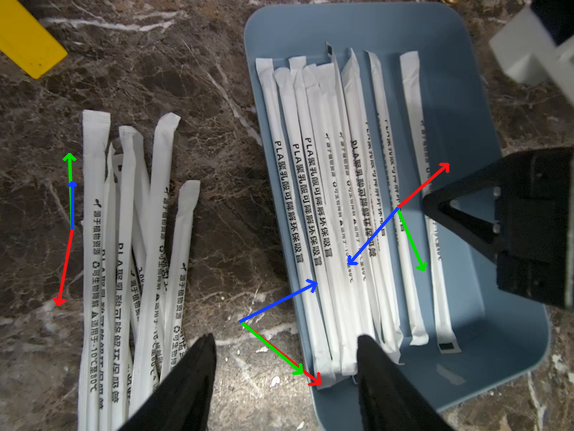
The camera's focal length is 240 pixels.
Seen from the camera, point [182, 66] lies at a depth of 7 in.
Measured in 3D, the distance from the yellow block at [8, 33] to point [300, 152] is 8 in.
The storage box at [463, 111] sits 8 in from the camera.
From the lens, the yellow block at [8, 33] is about 6 in away.
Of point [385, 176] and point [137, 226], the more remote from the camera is point [385, 176].
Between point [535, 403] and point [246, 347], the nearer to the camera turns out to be point [246, 347].
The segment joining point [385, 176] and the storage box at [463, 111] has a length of 3 in.
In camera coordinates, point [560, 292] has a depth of 5 in.
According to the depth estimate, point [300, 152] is 7 in from the camera.
